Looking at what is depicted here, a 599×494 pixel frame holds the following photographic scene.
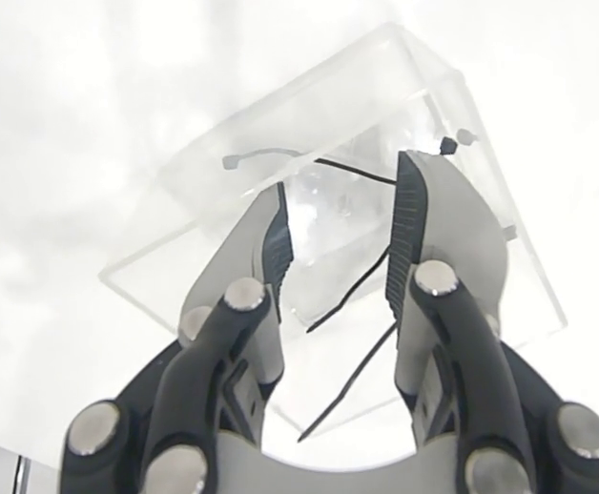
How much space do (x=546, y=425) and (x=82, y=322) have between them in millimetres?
165

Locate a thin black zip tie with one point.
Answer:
(352, 174)

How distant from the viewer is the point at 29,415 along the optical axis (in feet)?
0.72

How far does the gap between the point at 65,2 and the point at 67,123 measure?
0.111ft

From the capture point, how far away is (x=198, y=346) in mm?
83

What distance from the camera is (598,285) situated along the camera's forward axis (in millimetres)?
177

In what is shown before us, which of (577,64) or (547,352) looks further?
(547,352)

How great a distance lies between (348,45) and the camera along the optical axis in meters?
0.11

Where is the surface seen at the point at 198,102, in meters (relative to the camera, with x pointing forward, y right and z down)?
(0.121, -0.028, -0.043)

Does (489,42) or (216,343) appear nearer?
(216,343)

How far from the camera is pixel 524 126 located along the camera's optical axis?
0.414 ft

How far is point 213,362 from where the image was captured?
0.262ft

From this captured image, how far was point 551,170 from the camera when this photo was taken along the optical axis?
137 millimetres

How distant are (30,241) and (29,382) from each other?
0.08 m

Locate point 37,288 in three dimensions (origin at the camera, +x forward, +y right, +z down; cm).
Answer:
(16.8, -9.3, 1.2)

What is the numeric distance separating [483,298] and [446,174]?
0.03 m

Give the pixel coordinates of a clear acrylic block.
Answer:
(363, 91)

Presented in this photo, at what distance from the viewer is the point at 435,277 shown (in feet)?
0.27

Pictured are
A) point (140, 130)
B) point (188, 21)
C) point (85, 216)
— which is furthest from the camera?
point (85, 216)
